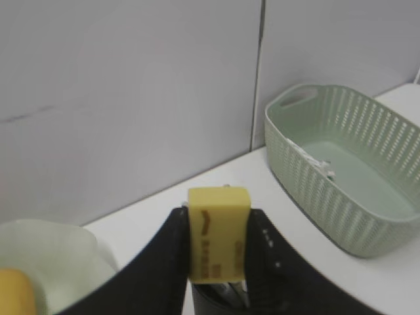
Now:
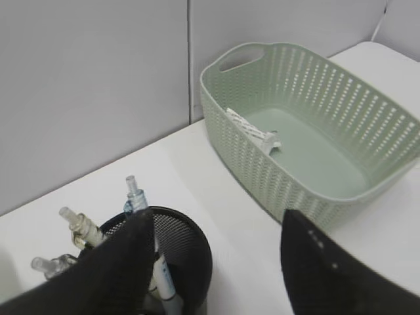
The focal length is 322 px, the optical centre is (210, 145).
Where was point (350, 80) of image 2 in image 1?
[397, 119]
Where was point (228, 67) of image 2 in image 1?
[287, 104]
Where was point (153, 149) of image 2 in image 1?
[218, 171]
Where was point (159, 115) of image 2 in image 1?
[226, 142]
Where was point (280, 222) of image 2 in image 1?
[334, 241]
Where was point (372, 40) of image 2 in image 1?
[415, 82]
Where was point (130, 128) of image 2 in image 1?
[202, 152]
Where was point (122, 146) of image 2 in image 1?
[194, 166]
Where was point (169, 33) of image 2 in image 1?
[243, 76]
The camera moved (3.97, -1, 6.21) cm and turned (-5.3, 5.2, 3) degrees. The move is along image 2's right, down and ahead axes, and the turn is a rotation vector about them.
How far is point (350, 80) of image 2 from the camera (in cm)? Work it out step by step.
Same point in image 1: (397, 119)
Lens distortion: small
With the camera's turn undone = (397, 119) rotated by (5.3, -5.2, -3) degrees = (360, 82)
Disparity in x = 360 - 350 = 10 px
Pixels from centre = 360 - 210 = 150 px
Depth = (focal length * move right - pixels from centre * move ahead) / disparity = (322 * 3.97 - 150 * 6.21) / 10 = (1278.34 - 931.5) / 10 = 346.84 / 10 = 34.7 cm
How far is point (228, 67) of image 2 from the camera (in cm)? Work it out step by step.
Same point in image 1: (287, 104)
Lens distortion: small
With the camera's turn undone = (287, 104) rotated by (5.3, -5.2, -3) degrees = (255, 71)
Disparity in x = 255 - 228 = 27 px
Pixels from centre = 255 - 210 = 45 px
Depth = (focal length * move right - pixels from centre * move ahead) / disparity = (322 * 3.97 - 45 * 6.21) / 27 = (1278.34 - 279.45) / 27 = 998.89 / 27 = 37.0 cm
